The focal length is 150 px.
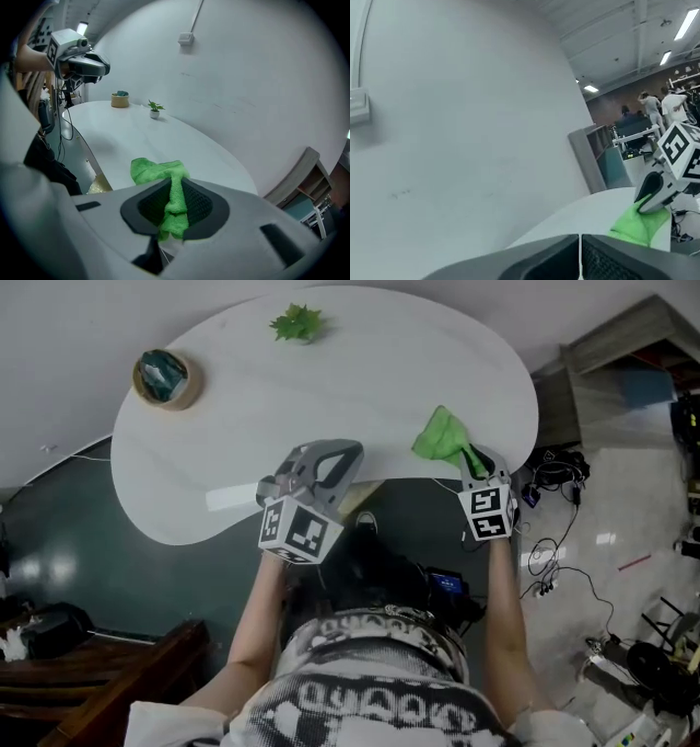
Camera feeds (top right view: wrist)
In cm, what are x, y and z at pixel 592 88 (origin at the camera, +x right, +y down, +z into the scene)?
(196.2, -164.4, 413.0)

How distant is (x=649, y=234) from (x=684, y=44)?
229.26 inches

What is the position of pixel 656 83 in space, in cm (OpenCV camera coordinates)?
(401.4, -205.1, 347.8)

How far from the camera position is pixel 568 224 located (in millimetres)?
428

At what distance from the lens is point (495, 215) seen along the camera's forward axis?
534 mm

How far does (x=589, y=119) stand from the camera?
5.608 feet

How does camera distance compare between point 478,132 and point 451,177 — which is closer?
point 451,177

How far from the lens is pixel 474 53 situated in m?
0.751

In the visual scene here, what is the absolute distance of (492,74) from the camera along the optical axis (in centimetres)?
79.4

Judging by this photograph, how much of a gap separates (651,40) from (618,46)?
963mm

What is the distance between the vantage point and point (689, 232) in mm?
637

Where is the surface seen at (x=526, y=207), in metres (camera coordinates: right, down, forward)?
(-0.007, 0.298, 0.636)

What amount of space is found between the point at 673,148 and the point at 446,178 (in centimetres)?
59.6

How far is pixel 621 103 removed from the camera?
12.914ft

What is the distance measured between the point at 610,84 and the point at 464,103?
194.91 inches

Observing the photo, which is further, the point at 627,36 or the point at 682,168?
the point at 627,36

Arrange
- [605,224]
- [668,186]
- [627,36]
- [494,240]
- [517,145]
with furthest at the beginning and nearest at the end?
[627,36], [517,145], [494,240], [605,224], [668,186]

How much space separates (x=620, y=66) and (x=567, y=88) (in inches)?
139.35

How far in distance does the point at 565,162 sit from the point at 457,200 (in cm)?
72.2

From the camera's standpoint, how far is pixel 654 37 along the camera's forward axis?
2.333m

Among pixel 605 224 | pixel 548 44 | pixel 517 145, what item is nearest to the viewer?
pixel 605 224

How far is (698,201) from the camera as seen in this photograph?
0.858 meters

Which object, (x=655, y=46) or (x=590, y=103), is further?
(x=590, y=103)
